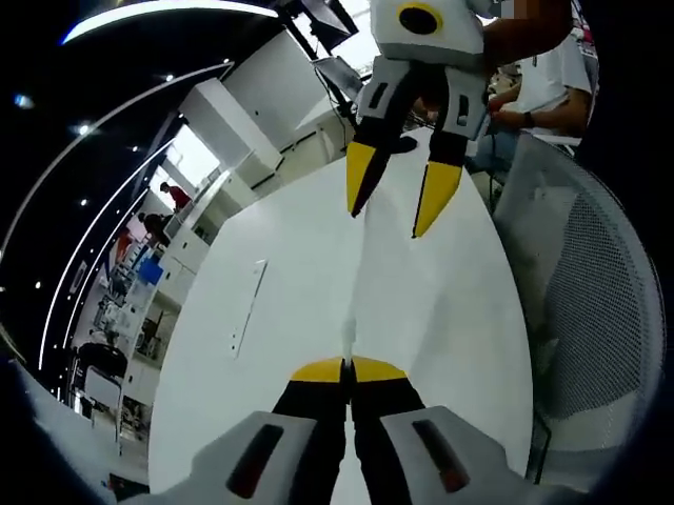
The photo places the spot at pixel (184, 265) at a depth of 2.252m.
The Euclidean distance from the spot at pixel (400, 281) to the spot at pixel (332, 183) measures 0.479m.
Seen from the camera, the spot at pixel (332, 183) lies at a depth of 0.731m.
